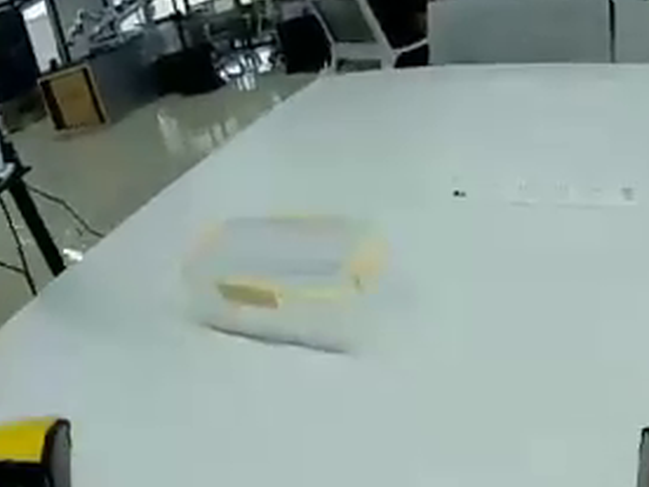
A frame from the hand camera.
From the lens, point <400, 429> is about 1 ft away.
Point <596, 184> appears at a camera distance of 2 ft.
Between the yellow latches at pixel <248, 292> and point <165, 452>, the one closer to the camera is point <165, 452>.
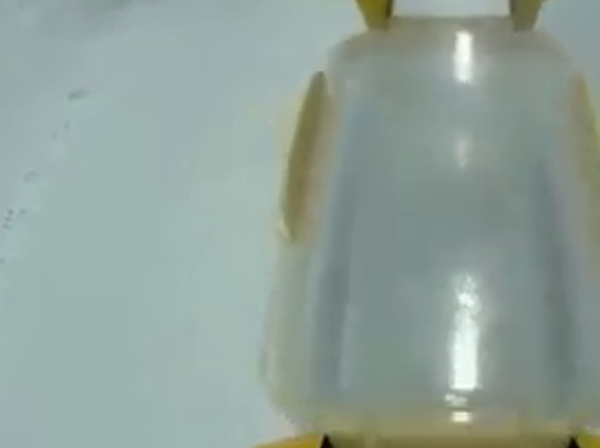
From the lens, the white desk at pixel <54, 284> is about 1 ft away.
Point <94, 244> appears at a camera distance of 1 ft.
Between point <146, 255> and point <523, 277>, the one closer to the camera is point <523, 277>.
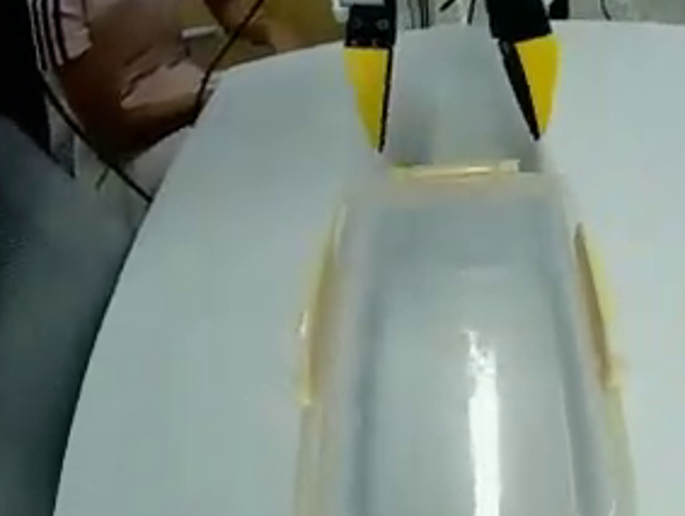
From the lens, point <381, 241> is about 1 ft away.
